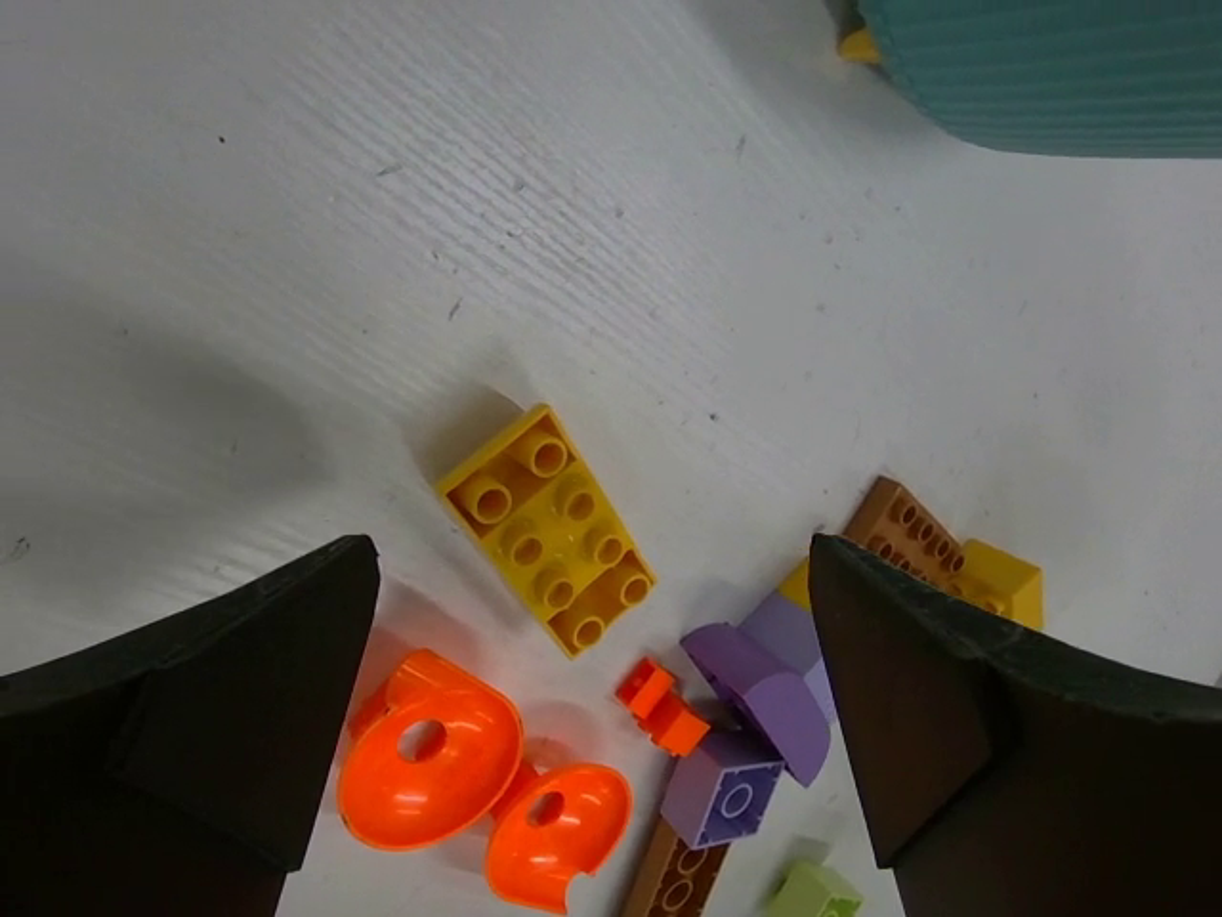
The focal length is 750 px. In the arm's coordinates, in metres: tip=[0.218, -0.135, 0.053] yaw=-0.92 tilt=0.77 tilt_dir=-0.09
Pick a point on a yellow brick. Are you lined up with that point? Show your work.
Yellow brick: pixel (548, 526)
Where the gripper would land if it went straight down: (524, 505)
Gap right in the picture ≈ 0.006 m
Gap up in the picture ≈ -0.007 m
Picture right, in the arm's axes = (cos(yaw), sin(yaw)) = (cos(-0.92), sin(-0.92)) = (0.606, -0.796)
Picture up, in the arm's axes = (-sin(yaw), cos(yaw)) = (0.796, 0.606)
Move = gap right * picture right + gap up * picture up = 0.006 * (0.606, -0.796) + (-0.007) * (0.796, 0.606) = (-0.002, -0.009) m
Goal = tip + move = (0.218, -0.135) + (-0.002, -0.009) = (0.216, -0.144) m
Length of the move = sqrt((-0.002)^2 + (-0.009)^2) = 0.009 m
Lined up (within 0.02 m)? 0.009 < 0.02, so yes
